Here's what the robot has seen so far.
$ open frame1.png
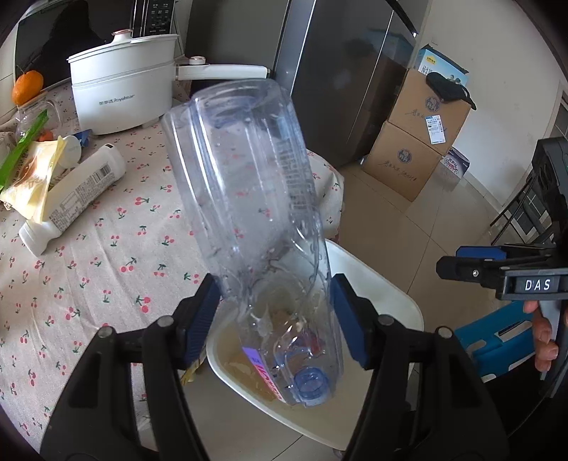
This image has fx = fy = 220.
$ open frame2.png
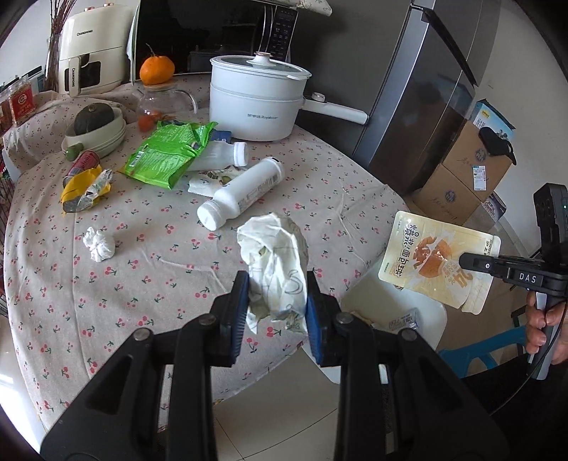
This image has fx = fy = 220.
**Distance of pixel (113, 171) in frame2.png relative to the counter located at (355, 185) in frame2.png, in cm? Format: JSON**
{"answer_cm": 50.6}

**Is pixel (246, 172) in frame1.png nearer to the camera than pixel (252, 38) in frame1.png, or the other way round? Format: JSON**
{"answer": "pixel (246, 172) in frame1.png"}

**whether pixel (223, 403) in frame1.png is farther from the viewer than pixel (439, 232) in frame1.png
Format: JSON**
{"answer": false}

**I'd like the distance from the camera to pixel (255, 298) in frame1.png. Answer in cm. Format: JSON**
{"answer_cm": 9.8}

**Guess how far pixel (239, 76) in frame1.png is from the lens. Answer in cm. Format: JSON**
{"answer_cm": 38.8}

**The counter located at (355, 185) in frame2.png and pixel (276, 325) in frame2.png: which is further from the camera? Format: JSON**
{"answer": "counter located at (355, 185) in frame2.png"}

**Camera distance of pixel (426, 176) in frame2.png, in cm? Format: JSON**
{"answer_cm": 104.7}

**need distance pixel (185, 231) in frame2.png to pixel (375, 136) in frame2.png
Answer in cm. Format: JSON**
{"answer_cm": 57.4}

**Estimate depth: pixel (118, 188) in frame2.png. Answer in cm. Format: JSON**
{"answer_cm": 30.9}

